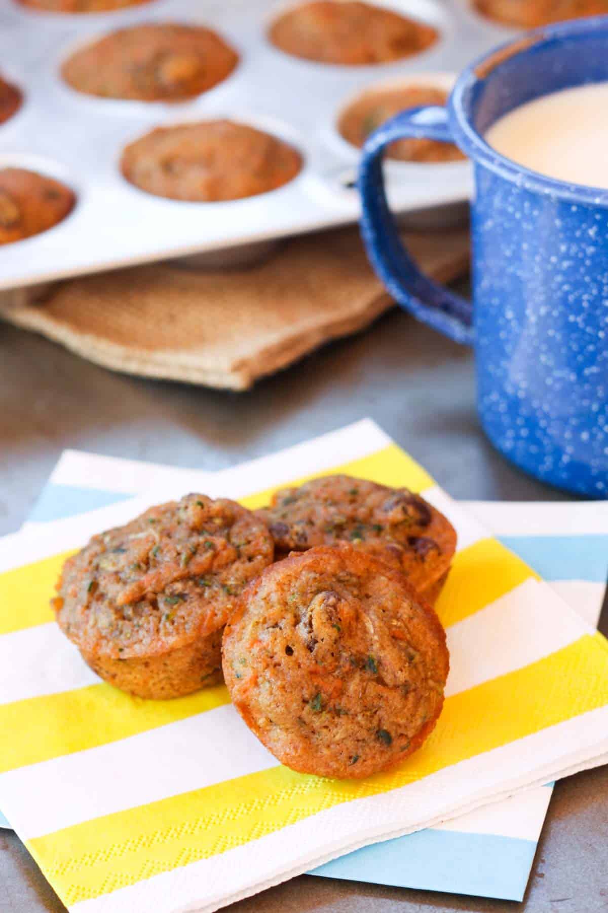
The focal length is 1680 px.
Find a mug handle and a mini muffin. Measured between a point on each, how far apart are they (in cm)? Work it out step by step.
Mug handle: at (386, 229), depth ≈ 41.8 cm
Mini muffin: at (335, 663), depth ≈ 32.4 cm
Offset in the image plane ≈ 9.7 cm
Depth offset = 41.8 − 32.4 = 9.4 cm
Distance = √(offset in the image plane² + depth offset²) = √(9.7² + 9.4²) = 13.5 cm
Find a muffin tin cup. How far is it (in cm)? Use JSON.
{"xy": [133, 103], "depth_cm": 50.9}
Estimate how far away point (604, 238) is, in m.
0.352
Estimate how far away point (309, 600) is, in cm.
32.9
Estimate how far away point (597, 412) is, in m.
0.377
